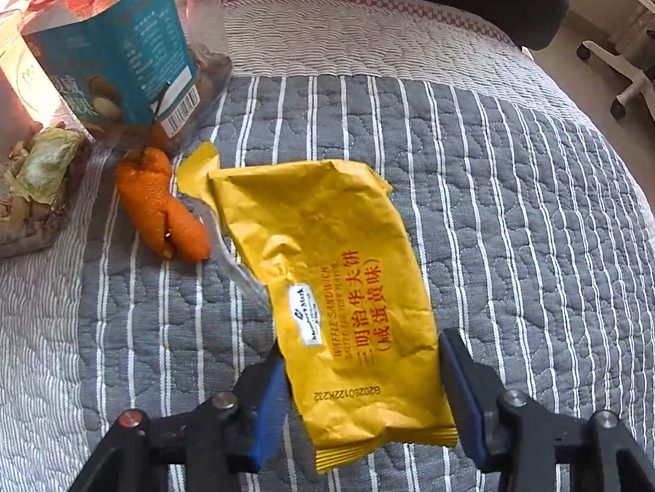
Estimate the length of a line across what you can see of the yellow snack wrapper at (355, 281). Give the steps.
Actual size ≈ 5.4 cm
Edges: (275, 321), (413, 253)
Apparent size = √((413 − 275)² + (321 − 253)²) = 154 px
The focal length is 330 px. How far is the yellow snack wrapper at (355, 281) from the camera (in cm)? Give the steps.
Distance from the camera = focal length × actual size / apparent size = 330 × 5.4 / 154 = 11.6 cm
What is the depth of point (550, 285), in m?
0.227
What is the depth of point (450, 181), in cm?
23.2
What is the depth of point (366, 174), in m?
0.117
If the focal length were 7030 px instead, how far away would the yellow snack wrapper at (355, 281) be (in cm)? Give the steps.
Distance from the camera = focal length × actual size / apparent size = 7030 × 5.4 / 154 = 246.5 cm
